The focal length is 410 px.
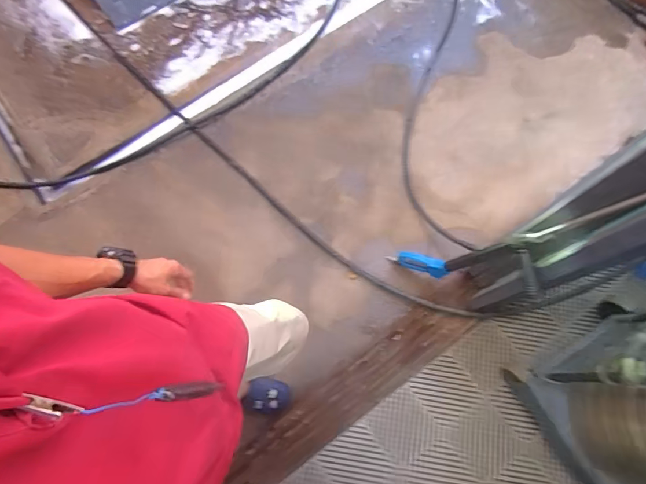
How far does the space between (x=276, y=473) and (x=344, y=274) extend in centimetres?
69.3

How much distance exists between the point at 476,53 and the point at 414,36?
28.6 cm

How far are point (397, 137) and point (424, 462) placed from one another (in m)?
1.218

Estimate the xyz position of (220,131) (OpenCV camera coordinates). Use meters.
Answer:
(-0.419, -0.453, 1.678)

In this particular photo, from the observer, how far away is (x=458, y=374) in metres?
1.418

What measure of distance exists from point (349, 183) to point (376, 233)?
0.774ft

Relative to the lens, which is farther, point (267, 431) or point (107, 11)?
point (107, 11)

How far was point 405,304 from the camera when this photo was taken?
1493 millimetres

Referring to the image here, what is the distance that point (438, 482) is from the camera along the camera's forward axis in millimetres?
1311

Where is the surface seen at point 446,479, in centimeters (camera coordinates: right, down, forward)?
(39.5, 76.0, 131.5)

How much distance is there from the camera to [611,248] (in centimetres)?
76.5

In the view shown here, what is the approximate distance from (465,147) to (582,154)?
49.0 centimetres

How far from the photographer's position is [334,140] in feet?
5.603

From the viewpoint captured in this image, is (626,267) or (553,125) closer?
(626,267)

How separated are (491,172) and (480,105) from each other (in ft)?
1.053

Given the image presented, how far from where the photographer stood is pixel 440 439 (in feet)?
4.422

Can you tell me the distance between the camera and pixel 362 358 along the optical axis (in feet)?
4.733

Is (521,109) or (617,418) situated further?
(521,109)

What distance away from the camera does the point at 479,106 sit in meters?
1.763

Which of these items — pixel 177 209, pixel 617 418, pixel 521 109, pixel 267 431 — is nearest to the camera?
pixel 617 418

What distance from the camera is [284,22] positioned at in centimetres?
182.3

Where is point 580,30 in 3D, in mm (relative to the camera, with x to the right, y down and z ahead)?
(1195, -982, 1909)

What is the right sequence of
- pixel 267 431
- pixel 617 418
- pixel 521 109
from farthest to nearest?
pixel 521 109 → pixel 267 431 → pixel 617 418
